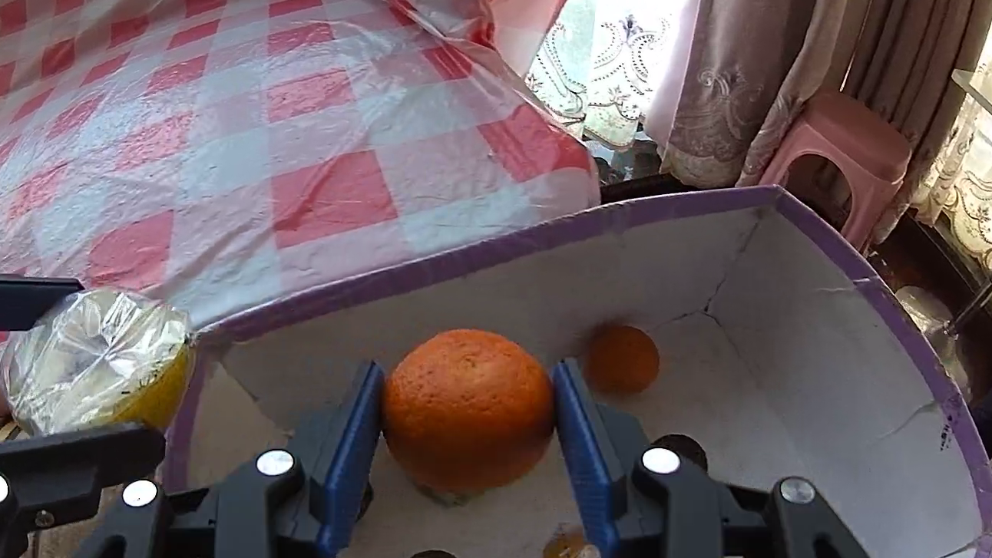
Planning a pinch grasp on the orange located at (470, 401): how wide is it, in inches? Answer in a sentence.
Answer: The physical width of the orange located at (470, 401) comes out to 1.6 inches.
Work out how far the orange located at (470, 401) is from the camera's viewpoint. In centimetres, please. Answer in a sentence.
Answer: In this image, the depth of the orange located at (470, 401) is roughly 10.2 centimetres.
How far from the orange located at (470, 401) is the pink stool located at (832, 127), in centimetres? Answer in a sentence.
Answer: In the real scene, the pink stool located at (832, 127) and the orange located at (470, 401) are separated by 103.5 centimetres, point to point.
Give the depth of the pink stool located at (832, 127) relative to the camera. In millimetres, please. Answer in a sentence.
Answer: The distance between the lens and the pink stool located at (832, 127) is 745 millimetres.
